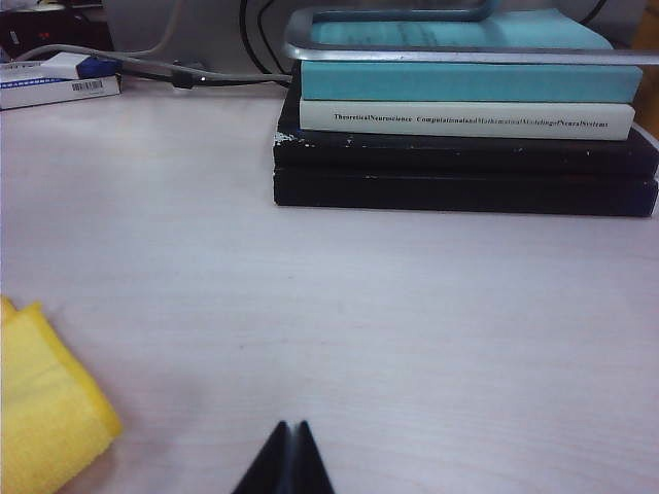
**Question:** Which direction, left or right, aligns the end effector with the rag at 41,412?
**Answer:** Left.

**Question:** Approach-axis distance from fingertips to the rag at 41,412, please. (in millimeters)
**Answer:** Approximately 61mm.

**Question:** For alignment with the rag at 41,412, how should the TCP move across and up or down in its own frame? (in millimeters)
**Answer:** Left by 111mm, down by 74mm.

